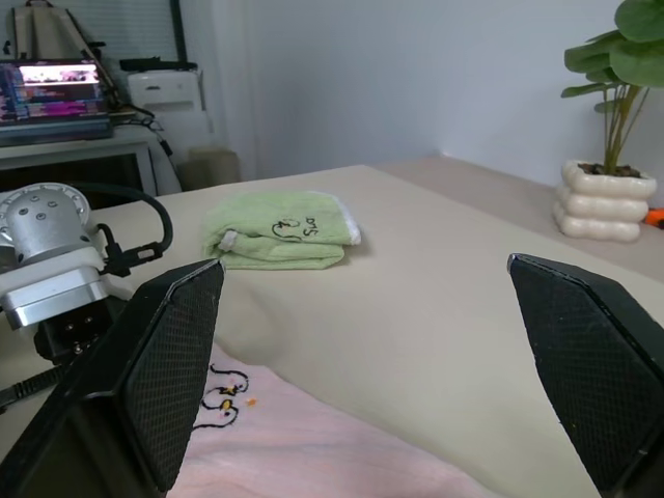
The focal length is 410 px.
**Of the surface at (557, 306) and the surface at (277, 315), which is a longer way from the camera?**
surface at (277, 315)

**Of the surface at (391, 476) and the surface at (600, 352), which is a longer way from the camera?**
surface at (391, 476)

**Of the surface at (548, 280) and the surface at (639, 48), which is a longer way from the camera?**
surface at (639, 48)

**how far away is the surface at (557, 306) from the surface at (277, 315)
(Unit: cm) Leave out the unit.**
29.9

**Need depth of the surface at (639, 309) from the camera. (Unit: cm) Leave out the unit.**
6.8

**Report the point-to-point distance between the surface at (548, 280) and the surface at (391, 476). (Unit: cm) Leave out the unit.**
16.8

